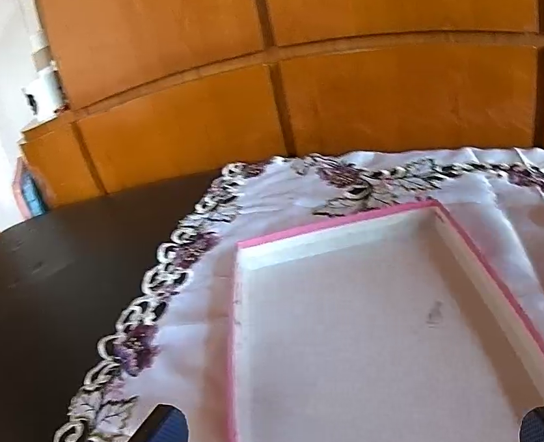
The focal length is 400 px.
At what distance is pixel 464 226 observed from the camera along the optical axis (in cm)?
34.9

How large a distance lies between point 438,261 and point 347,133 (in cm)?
31.7

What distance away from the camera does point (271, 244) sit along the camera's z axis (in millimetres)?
361

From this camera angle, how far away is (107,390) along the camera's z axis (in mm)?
295

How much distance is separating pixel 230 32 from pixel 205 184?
0.227 metres

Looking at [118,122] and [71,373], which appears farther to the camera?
[118,122]

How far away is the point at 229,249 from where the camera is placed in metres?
0.412

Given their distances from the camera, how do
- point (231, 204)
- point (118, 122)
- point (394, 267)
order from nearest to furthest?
1. point (394, 267)
2. point (231, 204)
3. point (118, 122)

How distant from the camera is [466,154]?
0.477m

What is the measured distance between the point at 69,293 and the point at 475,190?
497 millimetres

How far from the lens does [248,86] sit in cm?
57.7

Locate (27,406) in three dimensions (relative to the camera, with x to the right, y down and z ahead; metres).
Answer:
(-0.250, 0.161, 0.308)

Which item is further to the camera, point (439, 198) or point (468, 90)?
point (468, 90)

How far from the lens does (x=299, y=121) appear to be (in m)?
0.589

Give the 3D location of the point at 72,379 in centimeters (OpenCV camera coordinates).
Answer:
(-19.4, 13.5, 32.1)

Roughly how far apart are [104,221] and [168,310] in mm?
314

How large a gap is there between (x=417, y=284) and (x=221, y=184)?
0.341m

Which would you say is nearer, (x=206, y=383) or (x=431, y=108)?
(x=206, y=383)

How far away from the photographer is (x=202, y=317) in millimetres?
337

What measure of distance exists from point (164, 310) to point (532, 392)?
0.312 m

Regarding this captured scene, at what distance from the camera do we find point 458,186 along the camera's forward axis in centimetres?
41.3

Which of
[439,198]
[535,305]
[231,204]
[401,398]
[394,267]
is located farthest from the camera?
[231,204]

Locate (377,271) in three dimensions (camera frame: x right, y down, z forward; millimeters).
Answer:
(87, 41, 321)
